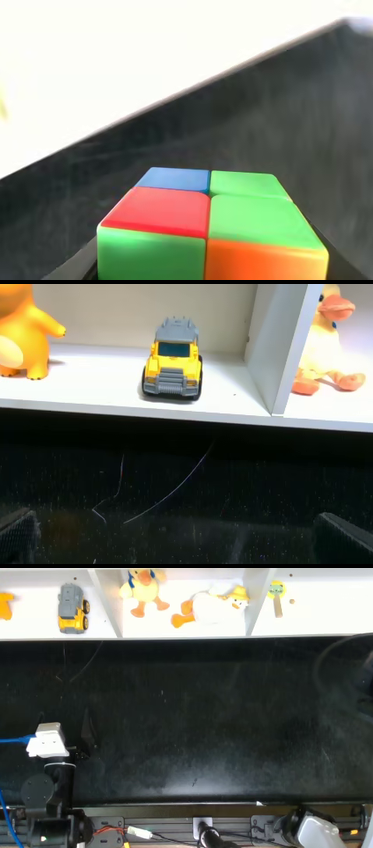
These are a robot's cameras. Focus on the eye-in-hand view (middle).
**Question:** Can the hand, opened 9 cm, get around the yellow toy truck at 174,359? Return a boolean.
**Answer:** true

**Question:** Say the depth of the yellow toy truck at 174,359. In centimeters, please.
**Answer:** around 28.5 cm

